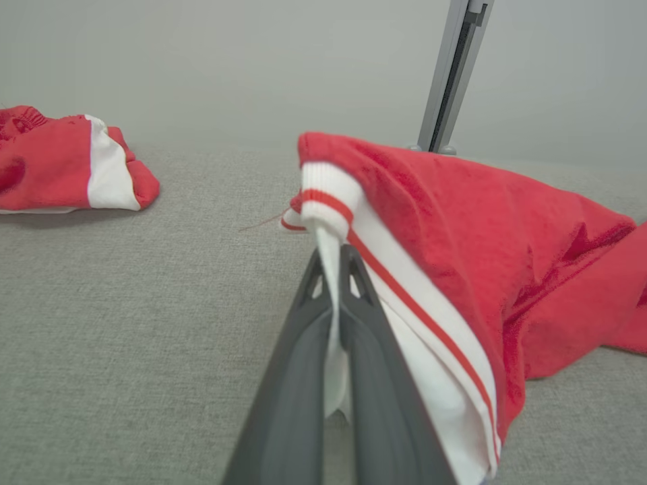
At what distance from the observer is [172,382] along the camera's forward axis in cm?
17.9

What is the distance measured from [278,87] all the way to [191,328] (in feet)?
1.748

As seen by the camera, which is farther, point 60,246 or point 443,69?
point 443,69

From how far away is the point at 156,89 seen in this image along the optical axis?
2.026ft

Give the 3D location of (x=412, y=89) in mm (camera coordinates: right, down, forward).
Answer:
(169, -292, 612)

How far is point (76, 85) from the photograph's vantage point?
613mm

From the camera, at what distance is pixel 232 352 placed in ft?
0.624

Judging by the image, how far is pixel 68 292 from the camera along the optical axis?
0.221m

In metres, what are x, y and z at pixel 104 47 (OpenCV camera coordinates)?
(-0.381, -0.339, 0.570)

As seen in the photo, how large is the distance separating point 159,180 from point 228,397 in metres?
0.234

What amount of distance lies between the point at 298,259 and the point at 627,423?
0.216 metres

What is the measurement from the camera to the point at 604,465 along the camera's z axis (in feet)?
0.489

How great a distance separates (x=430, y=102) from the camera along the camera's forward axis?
0.627m

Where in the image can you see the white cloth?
[333,270]

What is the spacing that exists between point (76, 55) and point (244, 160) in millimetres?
472

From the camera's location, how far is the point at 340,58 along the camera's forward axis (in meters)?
0.578

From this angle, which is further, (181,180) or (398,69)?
(398,69)

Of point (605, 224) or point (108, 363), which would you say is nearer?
point (108, 363)
